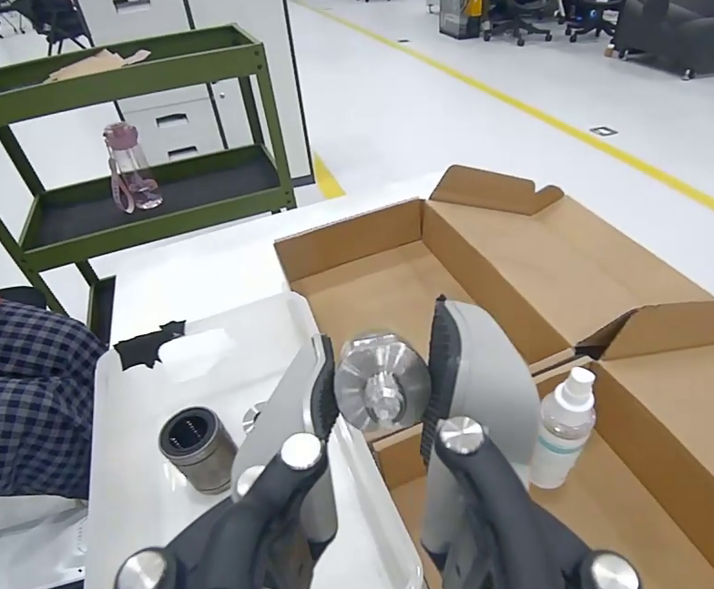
<question>Quick one: the smooth round machined-metal disc at column 382, row 396 or pixel column 7, row 470, which is farther out from the camera?</question>
<answer>pixel column 7, row 470</answer>
<question>I'd like to know which is nearer the camera: pixel column 69, row 482 or pixel column 155, row 218.</question>
<answer>pixel column 69, row 482</answer>
<question>Estimate how far from the lens pixel column 361, row 216 is. Give it in millimetres. Just the number.</question>
<answer>594</answer>
<question>Tell me the distance from the camera to pixel column 94, row 130. Give it in millimetres. Just the number.</question>
<answer>3027</answer>
<question>What's the distance to pixel column 647, row 501 from the camera position in millimetres? Just the number.</question>
<answer>323</answer>
<question>So how far is the smooth round machined-metal disc at column 382, row 396 from pixel column 7, row 470 in millimetres? Just the number.</question>
<answer>746</answer>
<question>Say whether pixel column 229, row 347 is located less than 340 millimetres from the camera that shot this.</question>
<answer>no</answer>
